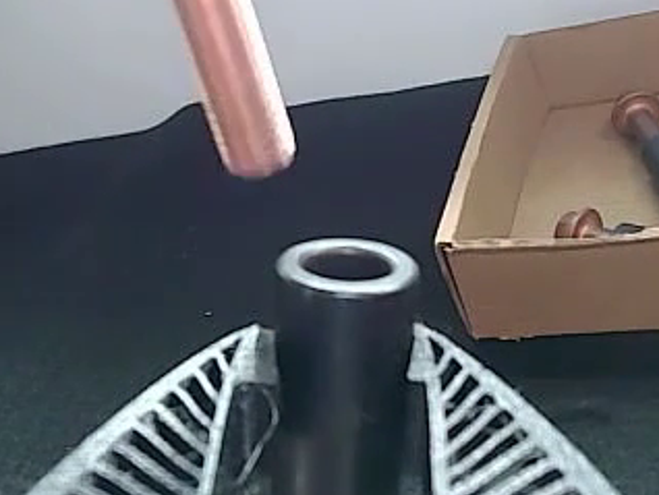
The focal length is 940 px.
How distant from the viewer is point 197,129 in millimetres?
528

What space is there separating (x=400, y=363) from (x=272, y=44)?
0.39 metres

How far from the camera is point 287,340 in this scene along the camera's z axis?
4.76 inches

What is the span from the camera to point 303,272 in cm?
11.9

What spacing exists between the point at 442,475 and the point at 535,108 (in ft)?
1.01

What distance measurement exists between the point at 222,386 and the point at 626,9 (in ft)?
1.16

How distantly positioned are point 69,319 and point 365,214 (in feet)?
0.47

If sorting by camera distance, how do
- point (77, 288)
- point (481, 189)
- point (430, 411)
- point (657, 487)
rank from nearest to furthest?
point (430, 411), point (657, 487), point (481, 189), point (77, 288)

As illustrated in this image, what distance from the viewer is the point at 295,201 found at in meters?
0.44

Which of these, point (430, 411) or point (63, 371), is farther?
point (63, 371)

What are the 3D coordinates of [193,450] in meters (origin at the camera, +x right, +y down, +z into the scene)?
(-0.015, 0.023, 0.108)

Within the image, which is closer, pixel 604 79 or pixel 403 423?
pixel 403 423

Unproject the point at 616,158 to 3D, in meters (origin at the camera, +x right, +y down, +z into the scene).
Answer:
(0.111, -0.034, 0.361)

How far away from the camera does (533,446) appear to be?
0.349 ft

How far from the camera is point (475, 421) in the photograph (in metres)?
0.11

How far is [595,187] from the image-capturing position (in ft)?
1.15

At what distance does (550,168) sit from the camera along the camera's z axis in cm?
37.2
